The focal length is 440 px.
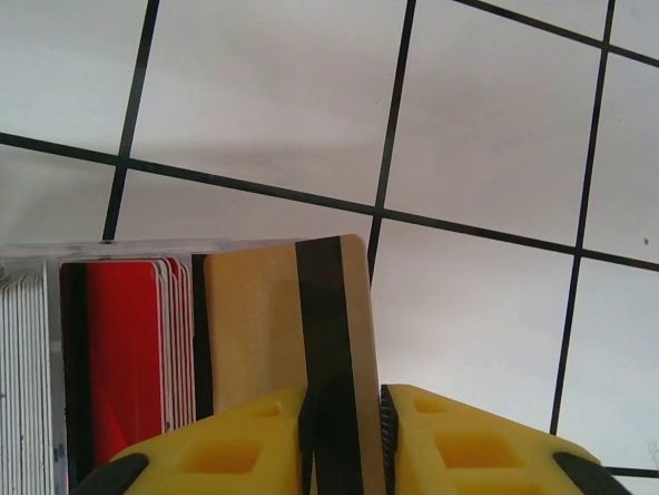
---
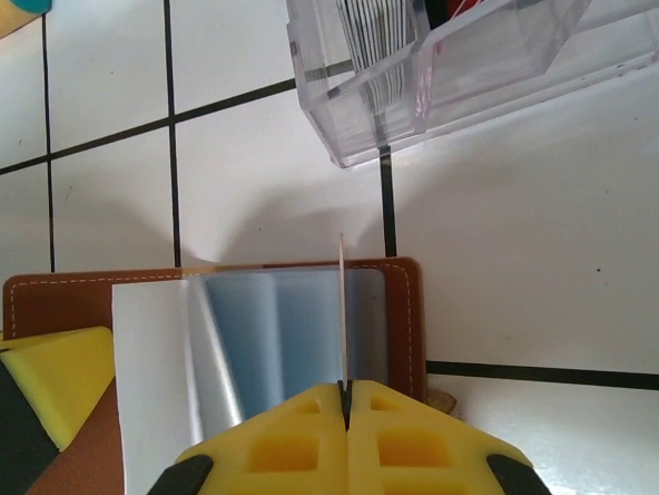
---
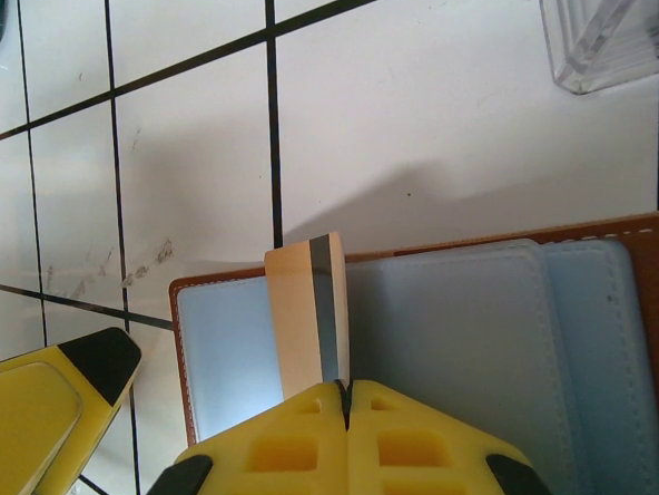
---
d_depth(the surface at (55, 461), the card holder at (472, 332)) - 7.5 cm
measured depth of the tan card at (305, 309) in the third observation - 10.3 cm
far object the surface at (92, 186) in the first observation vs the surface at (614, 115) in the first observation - the surface at (614, 115) in the first observation
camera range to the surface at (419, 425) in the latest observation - 7.1 cm
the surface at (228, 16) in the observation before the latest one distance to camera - 17.7 cm
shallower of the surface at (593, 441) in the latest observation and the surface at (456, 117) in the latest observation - the surface at (593, 441) in the latest observation
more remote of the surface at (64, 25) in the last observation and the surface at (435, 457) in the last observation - the surface at (64, 25) in the last observation
